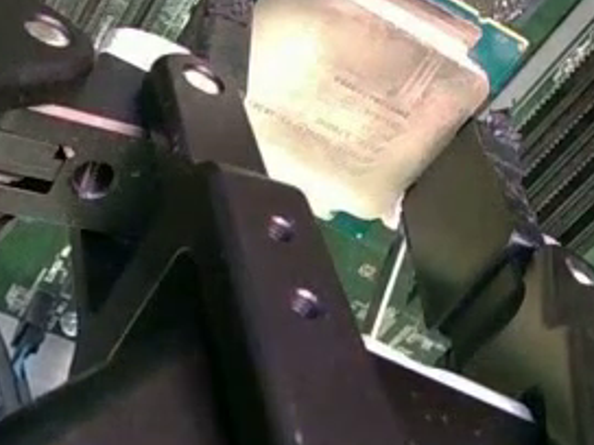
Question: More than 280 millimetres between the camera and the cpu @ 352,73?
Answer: no

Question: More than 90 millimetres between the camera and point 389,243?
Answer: yes

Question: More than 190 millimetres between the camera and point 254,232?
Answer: no

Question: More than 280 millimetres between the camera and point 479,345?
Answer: no

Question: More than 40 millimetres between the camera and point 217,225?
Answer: yes

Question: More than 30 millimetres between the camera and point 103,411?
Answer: yes

